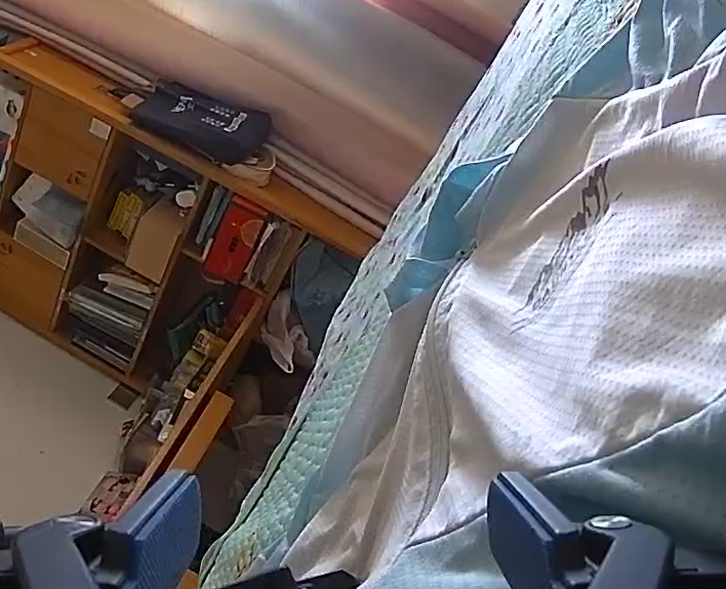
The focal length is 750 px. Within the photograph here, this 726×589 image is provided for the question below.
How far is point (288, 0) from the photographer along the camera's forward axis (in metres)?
2.311

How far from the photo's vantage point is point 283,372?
7.958ft

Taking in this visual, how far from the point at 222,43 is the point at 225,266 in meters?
0.728

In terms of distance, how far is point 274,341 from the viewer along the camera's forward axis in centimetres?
247.9

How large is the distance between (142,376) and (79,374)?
0.814ft

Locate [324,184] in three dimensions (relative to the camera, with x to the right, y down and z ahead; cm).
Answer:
(-12.2, -35.1, 244.7)

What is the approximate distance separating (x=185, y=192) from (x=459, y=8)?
104.0cm

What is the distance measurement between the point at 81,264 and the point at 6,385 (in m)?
0.513

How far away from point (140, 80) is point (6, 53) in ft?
1.595

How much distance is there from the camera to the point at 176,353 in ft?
8.641

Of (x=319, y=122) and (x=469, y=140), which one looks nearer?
(x=469, y=140)

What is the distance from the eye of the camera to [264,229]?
236.0 cm

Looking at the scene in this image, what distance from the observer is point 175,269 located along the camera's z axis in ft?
8.284

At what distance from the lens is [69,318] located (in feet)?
8.872

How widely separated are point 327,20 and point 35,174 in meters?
1.121

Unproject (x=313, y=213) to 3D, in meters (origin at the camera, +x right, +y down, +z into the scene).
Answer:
(-0.154, -0.252, 2.383)

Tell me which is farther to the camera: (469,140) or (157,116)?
(157,116)

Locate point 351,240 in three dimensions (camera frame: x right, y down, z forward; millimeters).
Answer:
(-36, -167, 2369)

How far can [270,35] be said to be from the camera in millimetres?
2345

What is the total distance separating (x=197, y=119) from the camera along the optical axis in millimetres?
2345
